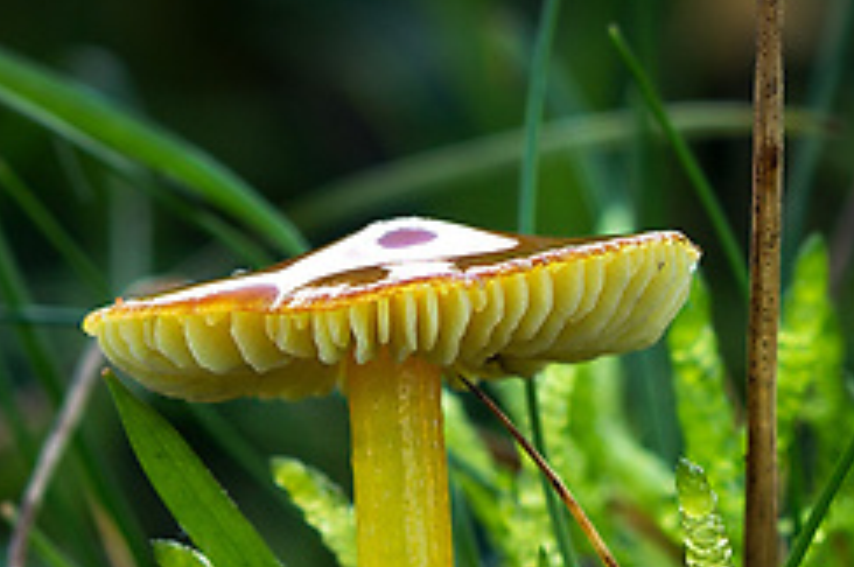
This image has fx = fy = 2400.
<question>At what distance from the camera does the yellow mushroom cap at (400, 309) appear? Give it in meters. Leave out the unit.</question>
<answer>0.144</answer>
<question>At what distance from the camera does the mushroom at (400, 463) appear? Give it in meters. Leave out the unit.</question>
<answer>0.155</answer>
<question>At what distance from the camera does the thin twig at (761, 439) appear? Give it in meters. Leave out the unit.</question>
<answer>0.151</answer>
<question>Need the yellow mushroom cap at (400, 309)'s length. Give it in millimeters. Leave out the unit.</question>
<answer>36</answer>
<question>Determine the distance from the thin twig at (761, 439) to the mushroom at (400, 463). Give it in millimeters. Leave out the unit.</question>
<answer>24</answer>
